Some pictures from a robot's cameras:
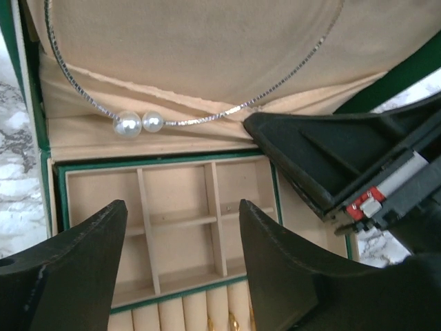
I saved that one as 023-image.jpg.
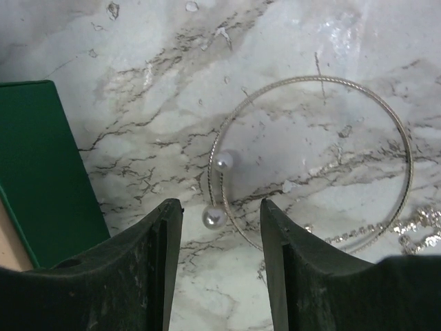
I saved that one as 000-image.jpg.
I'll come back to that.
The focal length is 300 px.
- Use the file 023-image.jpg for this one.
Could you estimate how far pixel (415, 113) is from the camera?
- roughly 18 cm
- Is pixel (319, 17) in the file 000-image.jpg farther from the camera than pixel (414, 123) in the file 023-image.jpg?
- no
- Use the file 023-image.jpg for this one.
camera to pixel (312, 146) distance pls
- roughly 19 cm
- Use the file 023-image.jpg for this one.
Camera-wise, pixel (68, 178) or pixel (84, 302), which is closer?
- pixel (84, 302)
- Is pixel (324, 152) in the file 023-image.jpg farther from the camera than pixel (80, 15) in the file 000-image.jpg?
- yes
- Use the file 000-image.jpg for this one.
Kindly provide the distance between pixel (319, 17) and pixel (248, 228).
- roughly 12 cm
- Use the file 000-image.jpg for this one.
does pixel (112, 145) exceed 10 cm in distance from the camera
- yes
